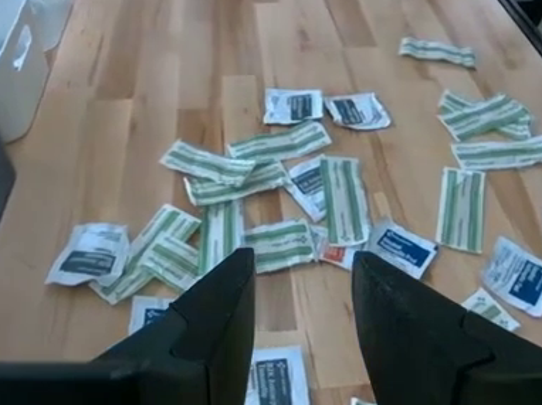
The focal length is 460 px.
1. Would you mind estimating how wide the green-and-white strip seen at (x=461, y=201) is (centimeters)?
roughly 3.6 centimetres
